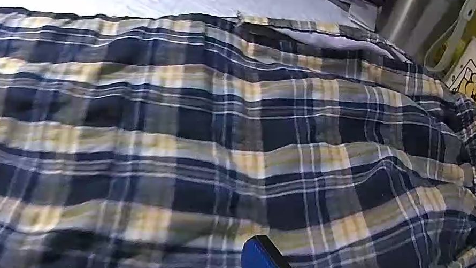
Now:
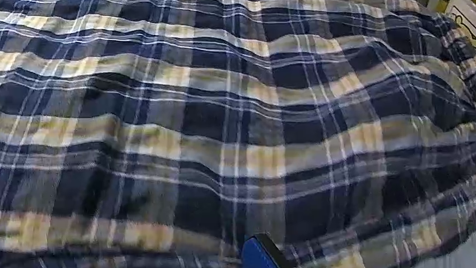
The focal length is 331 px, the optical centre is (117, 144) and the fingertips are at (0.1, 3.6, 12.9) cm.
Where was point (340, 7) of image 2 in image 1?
[356, 95]
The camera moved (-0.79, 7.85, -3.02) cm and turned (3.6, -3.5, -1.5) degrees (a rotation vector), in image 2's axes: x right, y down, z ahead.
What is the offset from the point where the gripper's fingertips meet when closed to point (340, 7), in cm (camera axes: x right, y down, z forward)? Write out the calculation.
In image 1: (356, 95)
Lens distortion: too large to triangulate
Depth ≈ 17.4 cm
Right of the camera ≈ 15.4 cm
Down from the camera ≈ -9.4 cm
Offset = (right, down, depth) − fingertips = (15.4, -9.4, 17.4) − (0.1, 3.6, 12.9) = (15.3, -13.0, 4.5) cm
Would the fingertips close on that exact spot? no
